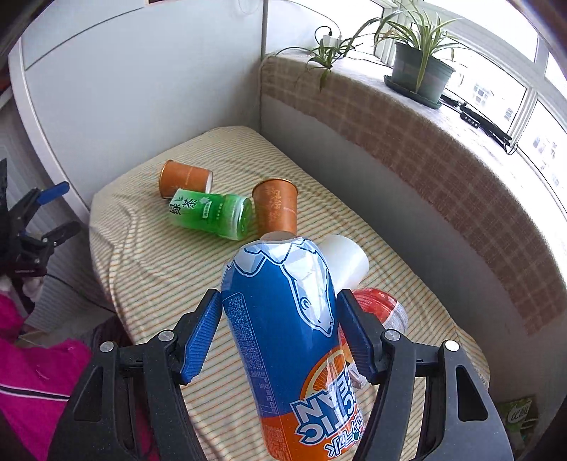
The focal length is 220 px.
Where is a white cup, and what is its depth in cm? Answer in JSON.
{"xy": [345, 258], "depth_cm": 24.3}
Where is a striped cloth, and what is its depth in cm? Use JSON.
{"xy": [156, 269], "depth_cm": 28.9}
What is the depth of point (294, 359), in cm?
8.6
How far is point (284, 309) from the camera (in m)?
0.093
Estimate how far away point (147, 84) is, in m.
0.354
